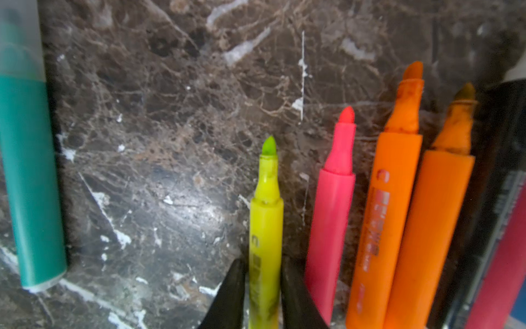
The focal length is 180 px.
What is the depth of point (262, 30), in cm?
8.0
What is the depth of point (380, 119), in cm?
8.3
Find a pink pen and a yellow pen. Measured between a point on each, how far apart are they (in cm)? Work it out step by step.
Pink pen: at (337, 178), depth ~ 7.6 cm
Yellow pen: at (267, 201), depth ~ 7.8 cm
Offset in the image plane ~ 3.0 cm
Depth offset = 7.8 - 7.6 = 0.2 cm
Straight-line distance = sqrt(offset in the image plane**2 + depth offset**2) = sqrt(3.0**2 + 0.2**2) = 3.0 cm
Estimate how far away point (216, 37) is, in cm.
8.2
